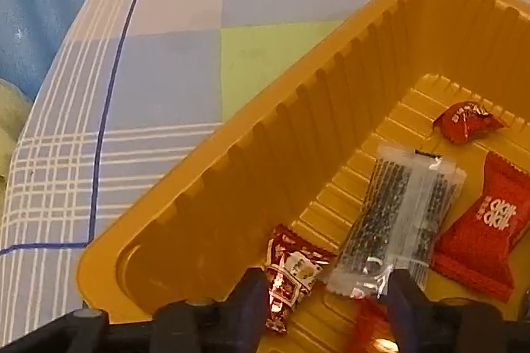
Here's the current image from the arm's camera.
At what distance from the camera does the red candy appear (m)?
=> 0.225
How wide do my fingers need to spread to hold the small red sweet (m)?
=> 0.031
Tell me the distance between the red candy located at (497, 233) and the golden plastic tray located at (487, 25). I need it in m.
=> 0.134
